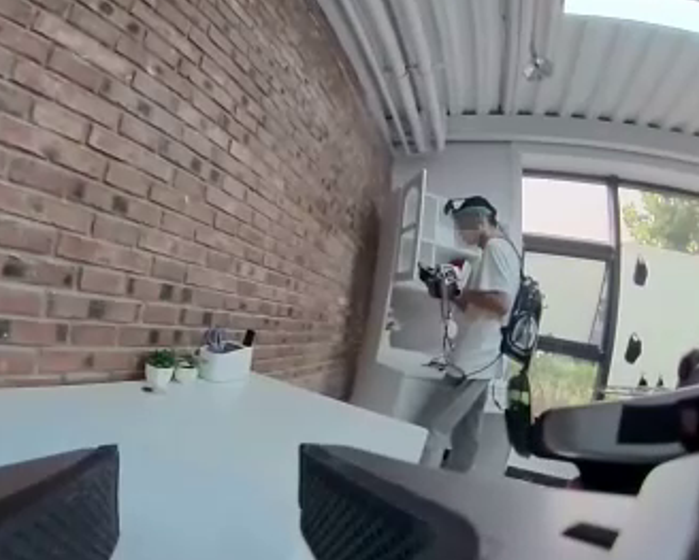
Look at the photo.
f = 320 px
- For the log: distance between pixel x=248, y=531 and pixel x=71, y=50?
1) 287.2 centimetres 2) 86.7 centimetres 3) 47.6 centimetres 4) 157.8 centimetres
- 2
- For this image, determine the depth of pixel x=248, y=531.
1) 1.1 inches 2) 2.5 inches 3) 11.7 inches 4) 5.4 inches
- 3
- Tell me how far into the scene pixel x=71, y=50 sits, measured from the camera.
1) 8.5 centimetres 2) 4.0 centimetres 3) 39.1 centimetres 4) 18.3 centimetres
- 3
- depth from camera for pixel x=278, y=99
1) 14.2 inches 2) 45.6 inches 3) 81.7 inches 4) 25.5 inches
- 2
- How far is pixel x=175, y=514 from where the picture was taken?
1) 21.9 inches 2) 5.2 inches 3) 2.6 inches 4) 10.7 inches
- 4
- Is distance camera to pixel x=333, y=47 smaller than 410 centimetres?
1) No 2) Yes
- 2
